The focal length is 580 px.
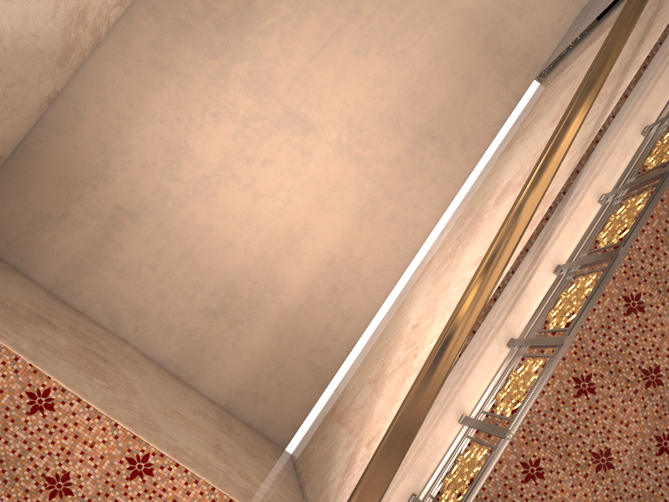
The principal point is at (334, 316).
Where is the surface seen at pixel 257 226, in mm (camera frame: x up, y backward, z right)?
(934, -5936, -798)

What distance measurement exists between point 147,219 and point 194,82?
151 cm

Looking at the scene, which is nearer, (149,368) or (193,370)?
(149,368)

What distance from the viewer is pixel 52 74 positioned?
548cm

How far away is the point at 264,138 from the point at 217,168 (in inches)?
22.9

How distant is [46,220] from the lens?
568cm

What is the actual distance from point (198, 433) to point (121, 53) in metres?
4.21

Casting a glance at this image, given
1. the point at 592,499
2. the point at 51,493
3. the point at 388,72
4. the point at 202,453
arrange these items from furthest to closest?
the point at 388,72, the point at 202,453, the point at 592,499, the point at 51,493

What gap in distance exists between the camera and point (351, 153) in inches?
241

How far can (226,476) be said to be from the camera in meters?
3.21

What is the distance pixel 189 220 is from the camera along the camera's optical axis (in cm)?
586

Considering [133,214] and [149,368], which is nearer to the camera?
[149,368]

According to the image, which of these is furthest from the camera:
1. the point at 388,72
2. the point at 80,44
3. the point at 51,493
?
the point at 388,72

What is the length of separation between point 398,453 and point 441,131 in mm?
4743

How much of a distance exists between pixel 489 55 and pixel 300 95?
217 cm

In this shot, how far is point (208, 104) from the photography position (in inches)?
234

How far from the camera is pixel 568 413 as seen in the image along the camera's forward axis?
310 cm

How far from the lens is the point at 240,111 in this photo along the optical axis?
5.99 metres

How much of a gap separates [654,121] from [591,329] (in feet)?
3.63

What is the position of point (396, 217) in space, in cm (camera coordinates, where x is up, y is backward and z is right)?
(106, -613, 66)

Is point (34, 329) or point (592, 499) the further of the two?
point (34, 329)

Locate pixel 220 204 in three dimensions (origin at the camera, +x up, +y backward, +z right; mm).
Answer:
(1150, -5901, -1169)

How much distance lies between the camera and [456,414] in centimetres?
276
